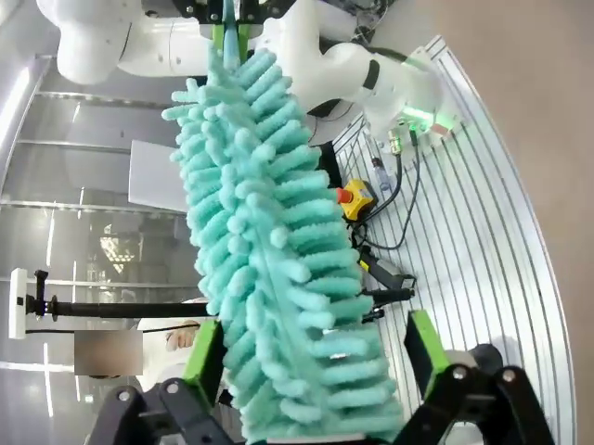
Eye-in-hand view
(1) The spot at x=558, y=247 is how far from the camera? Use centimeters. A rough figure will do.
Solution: Around 31 centimeters.
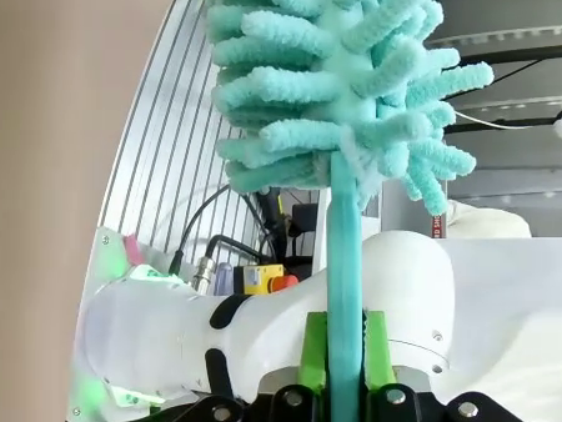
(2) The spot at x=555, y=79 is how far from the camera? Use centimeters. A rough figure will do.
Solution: Around 244 centimeters.
